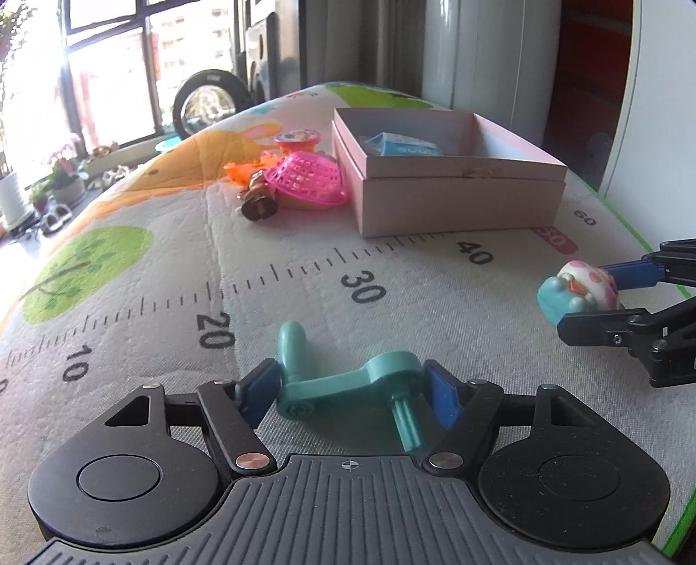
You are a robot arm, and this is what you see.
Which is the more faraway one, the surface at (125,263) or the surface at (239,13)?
the surface at (239,13)
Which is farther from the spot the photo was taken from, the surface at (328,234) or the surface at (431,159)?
the surface at (328,234)
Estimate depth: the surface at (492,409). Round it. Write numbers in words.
eight centimetres
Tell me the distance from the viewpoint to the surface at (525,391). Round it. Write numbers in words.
fifteen centimetres
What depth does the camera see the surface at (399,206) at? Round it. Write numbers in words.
twenty-four centimetres
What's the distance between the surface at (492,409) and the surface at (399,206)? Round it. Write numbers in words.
nineteen centimetres
